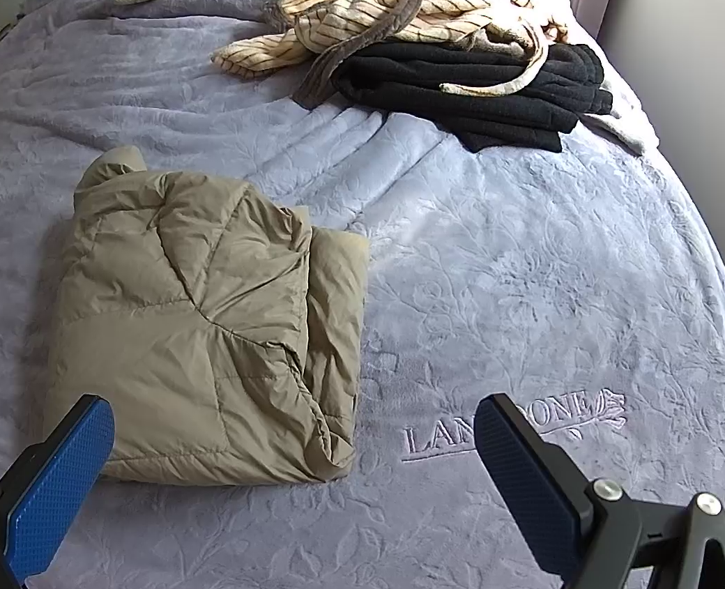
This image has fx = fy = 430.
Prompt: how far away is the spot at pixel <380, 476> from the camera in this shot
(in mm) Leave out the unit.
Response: 342

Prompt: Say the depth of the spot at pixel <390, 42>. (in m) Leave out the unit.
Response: 0.55

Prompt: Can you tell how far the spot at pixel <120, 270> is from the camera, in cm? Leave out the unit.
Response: 32

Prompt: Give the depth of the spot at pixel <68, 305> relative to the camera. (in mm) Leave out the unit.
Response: 310

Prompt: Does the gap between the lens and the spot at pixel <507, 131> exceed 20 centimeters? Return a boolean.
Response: True

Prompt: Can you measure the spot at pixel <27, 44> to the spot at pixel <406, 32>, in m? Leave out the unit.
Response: 1.18

